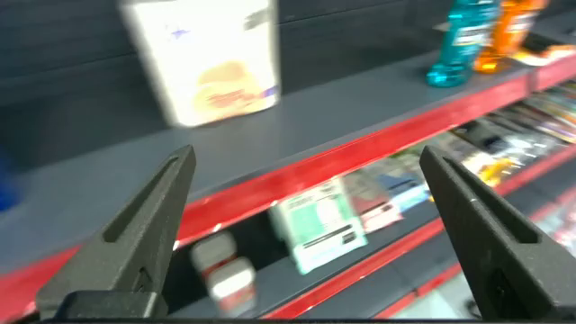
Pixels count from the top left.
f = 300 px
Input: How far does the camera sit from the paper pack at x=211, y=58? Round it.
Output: From the look of it, the paper pack at x=211, y=58 is 0.37 metres from the camera.
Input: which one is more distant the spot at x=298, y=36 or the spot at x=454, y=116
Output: Comparing the spot at x=298, y=36 with the spot at x=454, y=116, the object at greater depth is the spot at x=298, y=36.
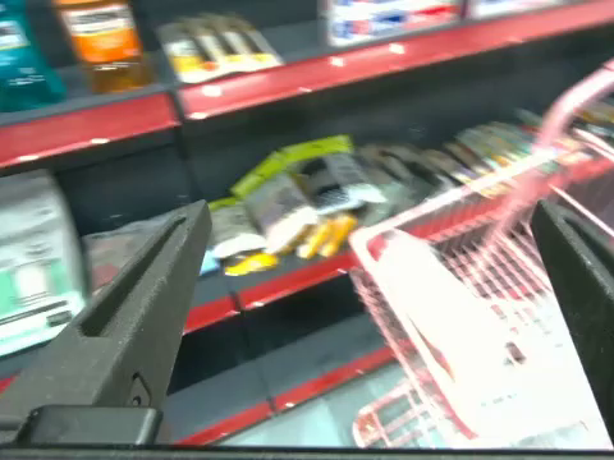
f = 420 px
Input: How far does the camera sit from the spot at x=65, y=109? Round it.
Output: From the look of it, the spot at x=65, y=109 is 0.52 metres from the camera.
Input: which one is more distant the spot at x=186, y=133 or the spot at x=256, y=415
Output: Comparing the spot at x=186, y=133 with the spot at x=256, y=415, the object at greater depth is the spot at x=256, y=415.
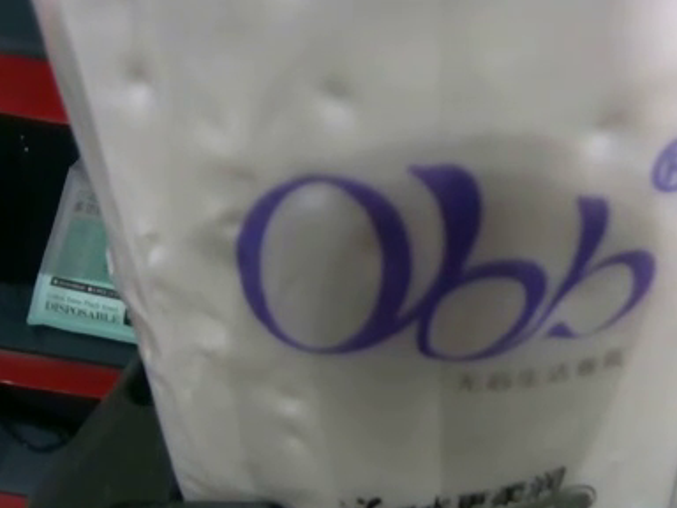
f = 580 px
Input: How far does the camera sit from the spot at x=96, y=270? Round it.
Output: From the look of it, the spot at x=96, y=270 is 0.74 metres from the camera.
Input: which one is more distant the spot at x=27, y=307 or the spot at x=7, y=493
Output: Comparing the spot at x=27, y=307 with the spot at x=7, y=493, the object at greater depth is the spot at x=7, y=493.
